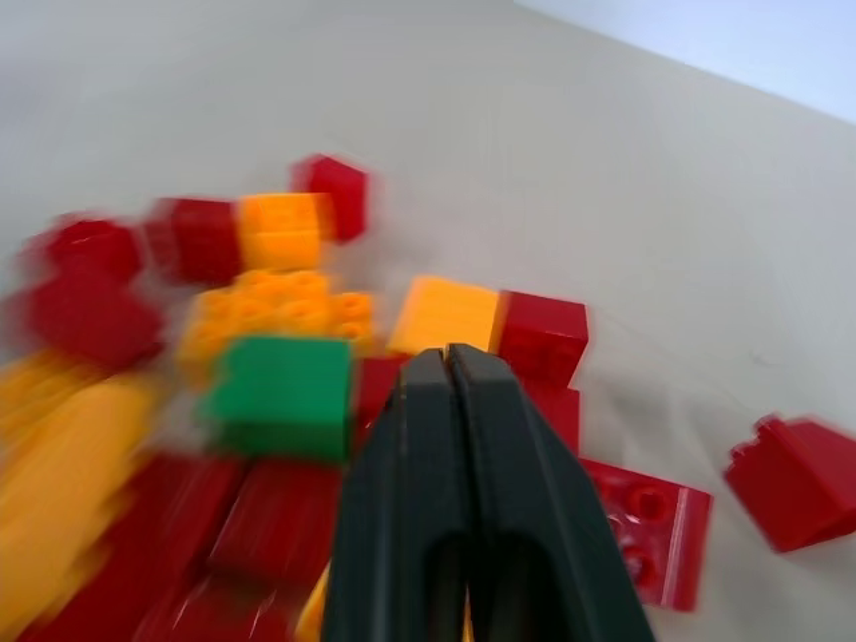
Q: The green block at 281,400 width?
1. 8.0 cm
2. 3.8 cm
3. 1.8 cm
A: 2
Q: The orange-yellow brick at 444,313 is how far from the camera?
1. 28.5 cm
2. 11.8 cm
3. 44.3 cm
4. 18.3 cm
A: 4
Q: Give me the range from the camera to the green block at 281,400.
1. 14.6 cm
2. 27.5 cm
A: 1
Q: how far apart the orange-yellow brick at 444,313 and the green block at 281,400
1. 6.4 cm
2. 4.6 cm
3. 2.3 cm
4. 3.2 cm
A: 1
